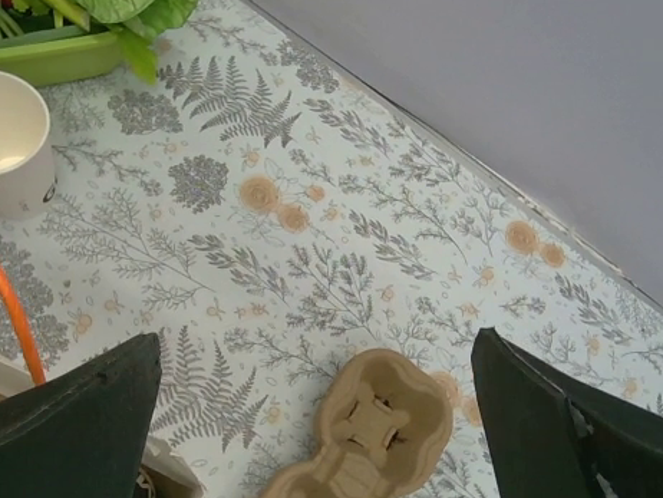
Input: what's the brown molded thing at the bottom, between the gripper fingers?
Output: a pulp cup carrier
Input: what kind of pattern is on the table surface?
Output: It has a botanical print of grey ferns and sprigs with small peach-orange flowers on white.
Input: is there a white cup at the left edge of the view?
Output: yes, there is
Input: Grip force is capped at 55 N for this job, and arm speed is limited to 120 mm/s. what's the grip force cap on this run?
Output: The grip force is capped at 55 N.
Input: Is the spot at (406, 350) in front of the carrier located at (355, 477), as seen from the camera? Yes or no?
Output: no
